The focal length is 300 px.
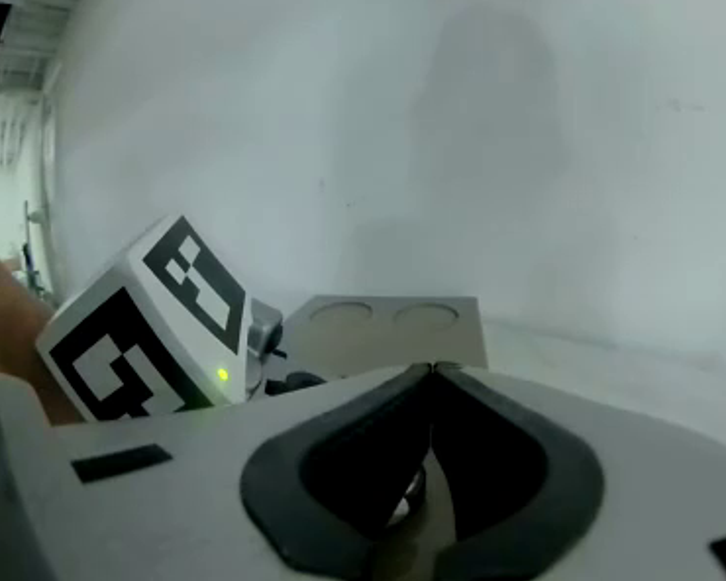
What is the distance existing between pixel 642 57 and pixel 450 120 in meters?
0.306

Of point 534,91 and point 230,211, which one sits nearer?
point 534,91

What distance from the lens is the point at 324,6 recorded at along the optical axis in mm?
398

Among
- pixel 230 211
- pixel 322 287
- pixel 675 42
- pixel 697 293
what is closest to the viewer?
pixel 675 42

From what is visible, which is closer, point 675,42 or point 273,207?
point 675,42

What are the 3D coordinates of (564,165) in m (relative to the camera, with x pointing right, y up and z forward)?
(0.273, 0.161, 0.316)

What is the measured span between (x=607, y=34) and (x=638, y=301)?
40.5cm

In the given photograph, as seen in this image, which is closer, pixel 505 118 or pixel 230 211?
pixel 505 118

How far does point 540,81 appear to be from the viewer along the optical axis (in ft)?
0.940

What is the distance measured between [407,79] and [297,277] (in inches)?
16.62

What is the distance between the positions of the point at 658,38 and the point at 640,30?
3.0 cm

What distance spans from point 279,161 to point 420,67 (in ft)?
1.058

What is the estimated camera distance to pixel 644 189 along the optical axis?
0.272m

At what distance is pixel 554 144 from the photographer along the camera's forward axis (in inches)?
12.28

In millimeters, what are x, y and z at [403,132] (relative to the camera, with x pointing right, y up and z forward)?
(55, 242, 411)

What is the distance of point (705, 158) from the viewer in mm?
208

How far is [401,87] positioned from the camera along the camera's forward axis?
38.6 cm

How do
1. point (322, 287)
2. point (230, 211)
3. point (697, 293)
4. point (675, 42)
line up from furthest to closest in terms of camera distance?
point (230, 211) > point (322, 287) > point (697, 293) > point (675, 42)

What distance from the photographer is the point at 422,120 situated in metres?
0.389

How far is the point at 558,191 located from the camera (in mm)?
334

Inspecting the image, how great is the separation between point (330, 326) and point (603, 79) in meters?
0.498

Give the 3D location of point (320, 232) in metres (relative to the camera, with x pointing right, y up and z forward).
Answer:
(-0.079, 0.103, 0.546)

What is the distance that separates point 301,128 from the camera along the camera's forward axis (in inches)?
19.67
